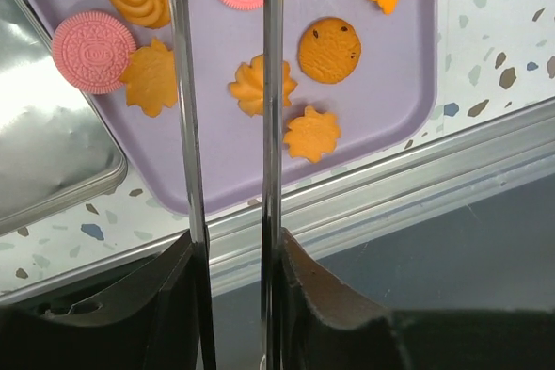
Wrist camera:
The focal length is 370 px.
Question: The pink round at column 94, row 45 is not as close as the round chip cookie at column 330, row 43 to which side edge of the photo, right or left?
Answer: right

Question: Which side of the round chip cookie, left or right from the camera's view, is farther from the pink round for a hand to reach in?
Answer: right

